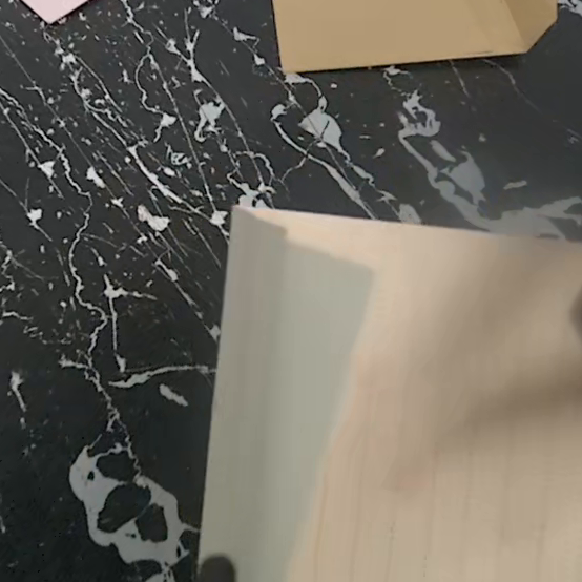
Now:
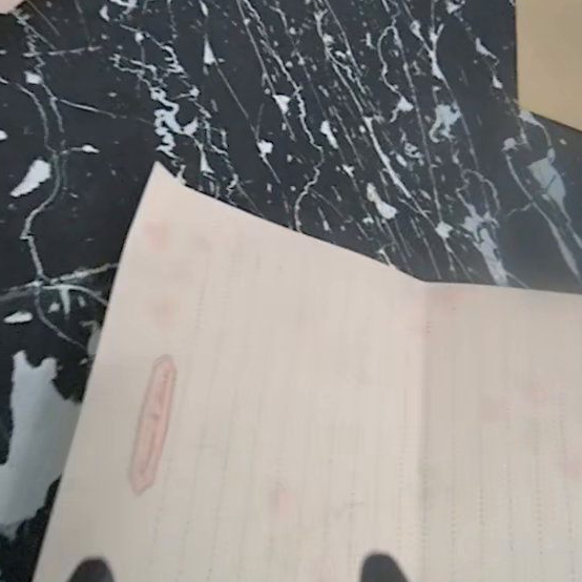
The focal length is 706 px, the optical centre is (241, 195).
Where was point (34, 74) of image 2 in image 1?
out of view
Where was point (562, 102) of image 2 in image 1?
[322, 52]
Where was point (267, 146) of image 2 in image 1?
[37, 213]
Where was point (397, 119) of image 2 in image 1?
[161, 135]
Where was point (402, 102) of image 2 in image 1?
[165, 118]
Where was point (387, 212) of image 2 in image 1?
[159, 224]
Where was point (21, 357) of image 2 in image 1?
out of view
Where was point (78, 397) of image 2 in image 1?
out of view
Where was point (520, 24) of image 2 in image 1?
out of view
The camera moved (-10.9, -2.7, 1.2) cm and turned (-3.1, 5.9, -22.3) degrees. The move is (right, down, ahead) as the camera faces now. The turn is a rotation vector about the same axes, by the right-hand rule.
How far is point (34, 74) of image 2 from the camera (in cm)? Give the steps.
Same point in image 1: out of view, so can't triangulate
Estimated depth ≈ 23.7 cm
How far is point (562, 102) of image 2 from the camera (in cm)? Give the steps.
Same point in image 1: (322, 52)
Lens distortion: small, but non-square pixels can throw off triangulation
Estimated depth ≈ 30.9 cm
